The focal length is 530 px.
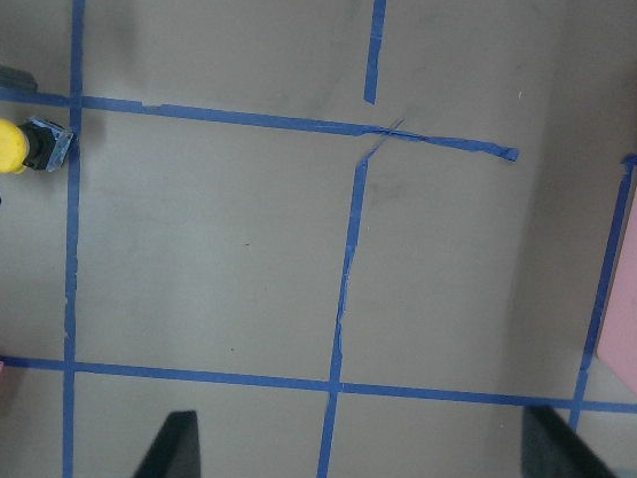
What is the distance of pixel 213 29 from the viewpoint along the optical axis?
428 millimetres

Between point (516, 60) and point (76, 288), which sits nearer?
point (516, 60)

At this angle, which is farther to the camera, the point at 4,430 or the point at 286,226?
the point at 4,430

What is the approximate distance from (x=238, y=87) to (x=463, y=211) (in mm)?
220

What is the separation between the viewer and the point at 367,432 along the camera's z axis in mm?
510

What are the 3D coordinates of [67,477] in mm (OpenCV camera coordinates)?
(-240, 227, 509)

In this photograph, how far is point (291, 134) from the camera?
1.469 feet

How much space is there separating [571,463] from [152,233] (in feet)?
1.317

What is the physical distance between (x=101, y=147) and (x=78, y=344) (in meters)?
0.180

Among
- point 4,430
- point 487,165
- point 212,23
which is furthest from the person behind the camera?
point 4,430

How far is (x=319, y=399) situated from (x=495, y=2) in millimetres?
379

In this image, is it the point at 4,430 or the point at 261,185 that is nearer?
the point at 261,185

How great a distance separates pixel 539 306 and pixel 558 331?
0.032 metres

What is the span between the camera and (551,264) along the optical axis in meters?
0.481

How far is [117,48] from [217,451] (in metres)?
0.371

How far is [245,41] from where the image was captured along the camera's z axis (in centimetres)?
43.1

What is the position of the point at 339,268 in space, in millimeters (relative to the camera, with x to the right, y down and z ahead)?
(19, 26, 474)

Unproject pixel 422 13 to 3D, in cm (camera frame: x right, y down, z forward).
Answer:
(8.5, -18.4, 43.1)

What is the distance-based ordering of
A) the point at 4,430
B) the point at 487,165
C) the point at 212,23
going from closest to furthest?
the point at 212,23 < the point at 487,165 < the point at 4,430

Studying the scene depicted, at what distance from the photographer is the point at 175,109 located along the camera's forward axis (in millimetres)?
440

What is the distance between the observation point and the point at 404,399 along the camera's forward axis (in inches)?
19.84

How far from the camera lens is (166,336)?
482 mm

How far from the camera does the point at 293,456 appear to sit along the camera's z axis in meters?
0.512
